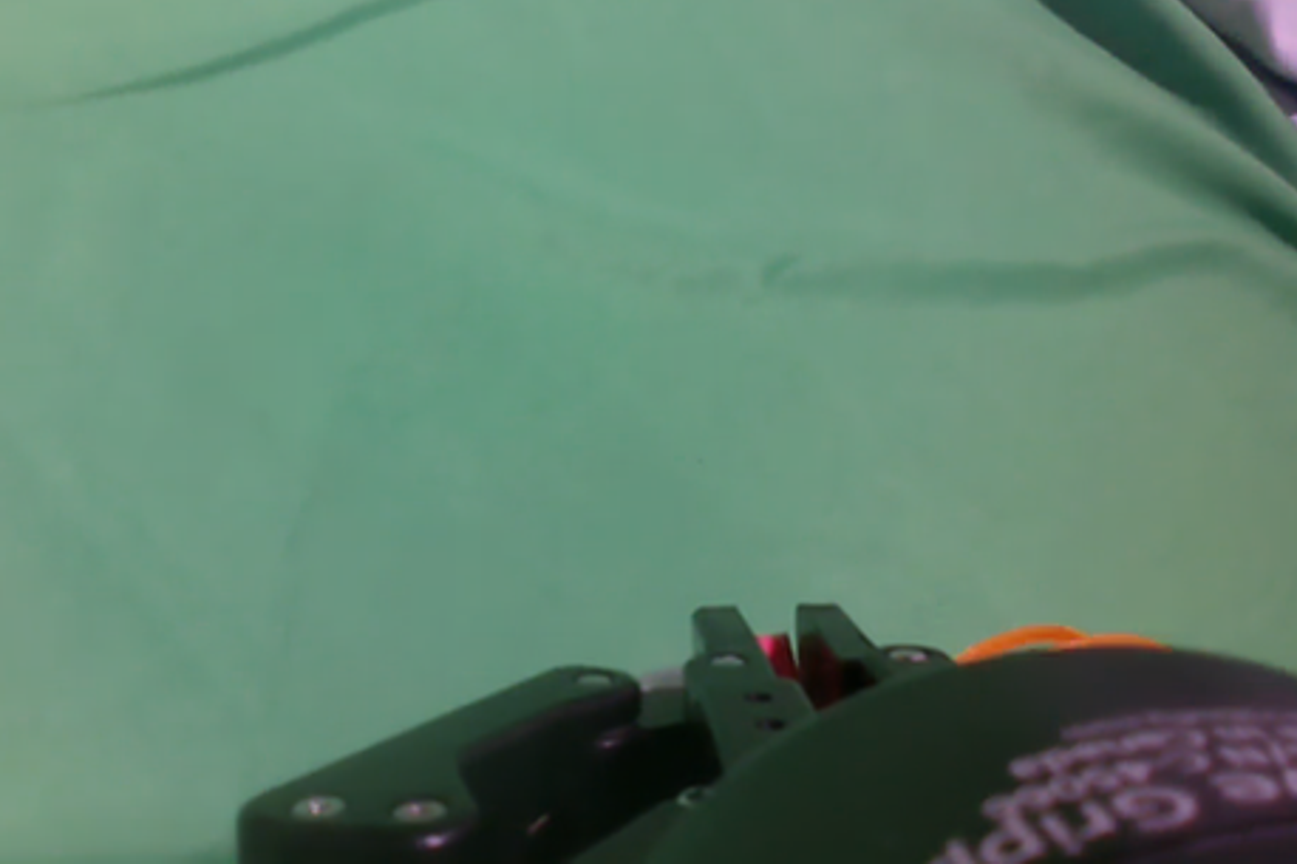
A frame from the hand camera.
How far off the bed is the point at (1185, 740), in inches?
6.2 in
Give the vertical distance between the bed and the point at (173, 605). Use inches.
0.0 in
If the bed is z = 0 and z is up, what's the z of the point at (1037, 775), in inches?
6.0 in
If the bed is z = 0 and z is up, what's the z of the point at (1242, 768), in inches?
6.3 in
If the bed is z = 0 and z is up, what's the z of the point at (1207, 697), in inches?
6.1 in
